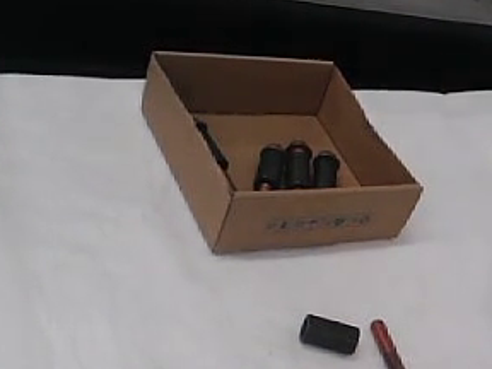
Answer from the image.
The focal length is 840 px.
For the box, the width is 160 millimetres.
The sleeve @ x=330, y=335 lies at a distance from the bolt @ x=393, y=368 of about 43 millimetres.
